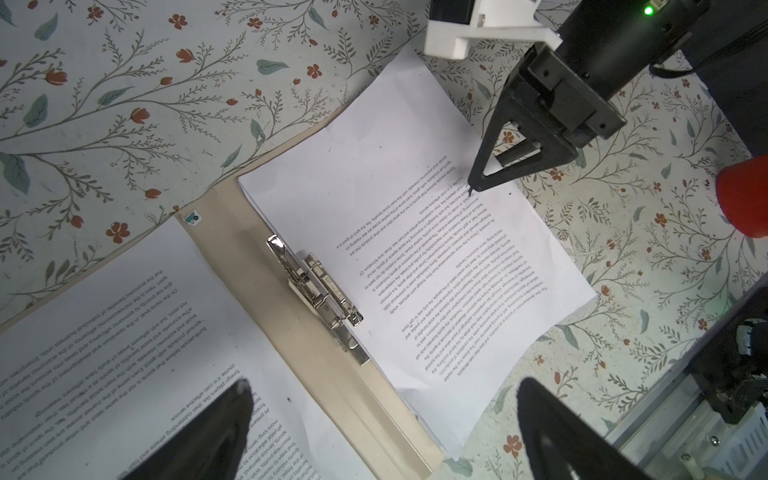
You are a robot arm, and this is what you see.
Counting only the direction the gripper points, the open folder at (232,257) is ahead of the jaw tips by 14.7 cm.
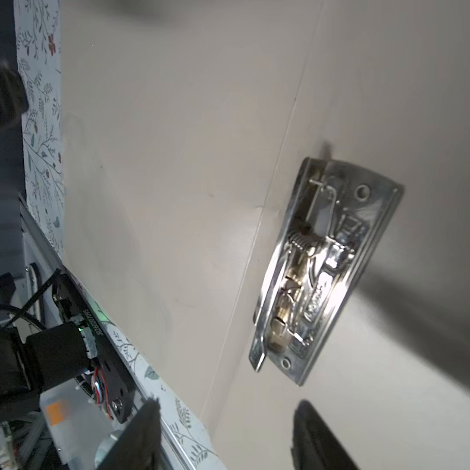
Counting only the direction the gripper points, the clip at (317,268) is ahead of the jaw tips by 5.2 cm.
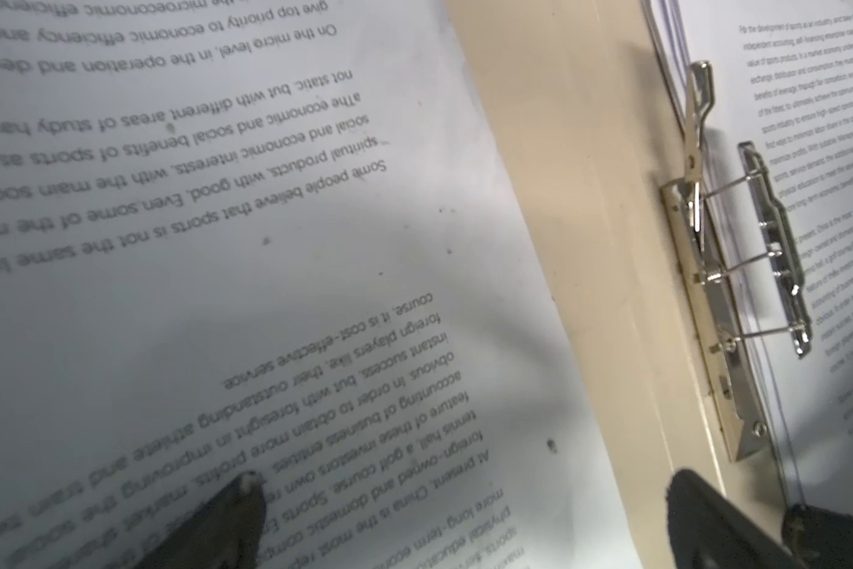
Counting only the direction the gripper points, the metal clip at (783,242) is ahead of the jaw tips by 8.0 cm.
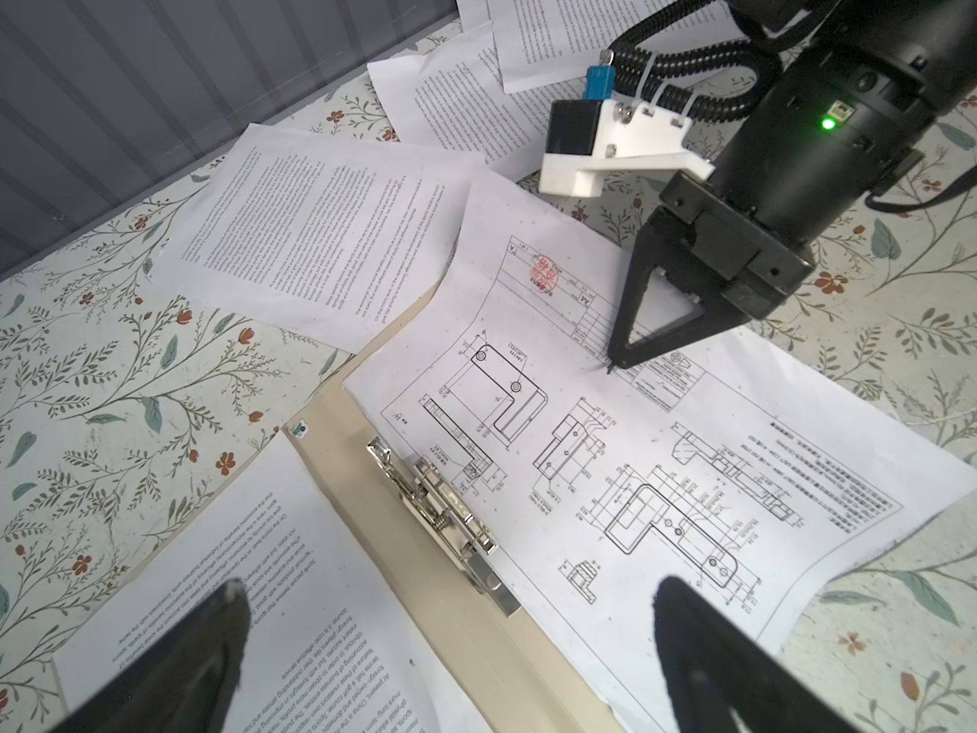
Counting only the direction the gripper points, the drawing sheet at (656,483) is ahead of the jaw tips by 13.9 cm.
